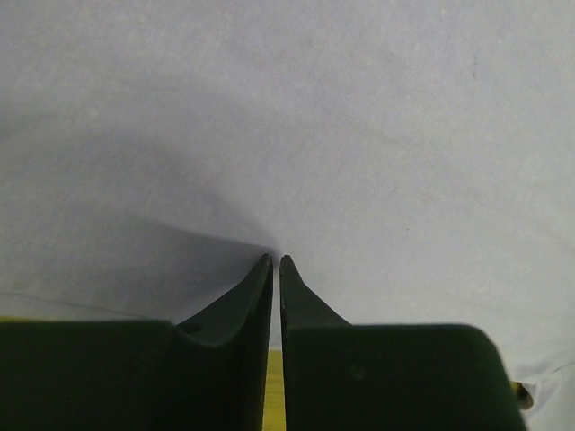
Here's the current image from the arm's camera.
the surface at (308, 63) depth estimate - 13.6cm
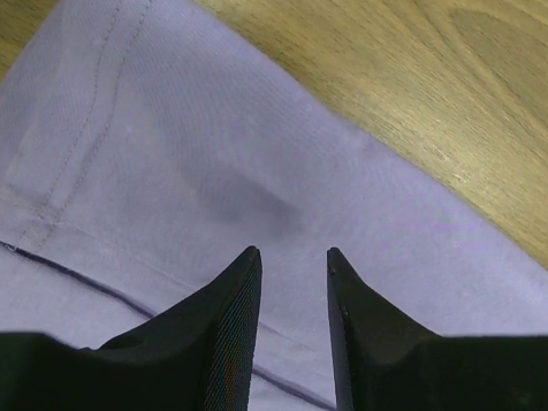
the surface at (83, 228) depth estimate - 16.8cm
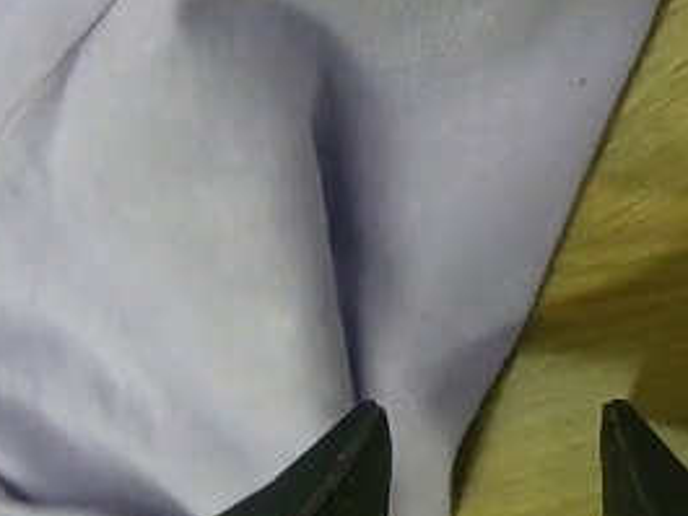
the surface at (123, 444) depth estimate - 20.2cm
